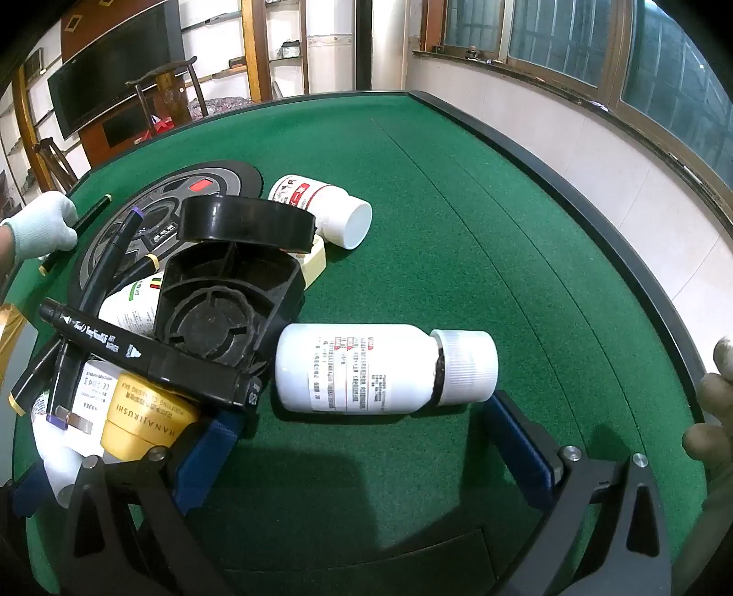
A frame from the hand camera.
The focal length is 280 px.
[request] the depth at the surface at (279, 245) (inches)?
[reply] 3.6
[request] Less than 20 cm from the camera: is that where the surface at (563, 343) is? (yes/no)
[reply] Yes
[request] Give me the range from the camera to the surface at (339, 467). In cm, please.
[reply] 9.8
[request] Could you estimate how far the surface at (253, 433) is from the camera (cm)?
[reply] 10.4
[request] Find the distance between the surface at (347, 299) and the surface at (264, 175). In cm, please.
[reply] 17.2
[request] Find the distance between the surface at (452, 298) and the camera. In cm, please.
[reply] 14.8
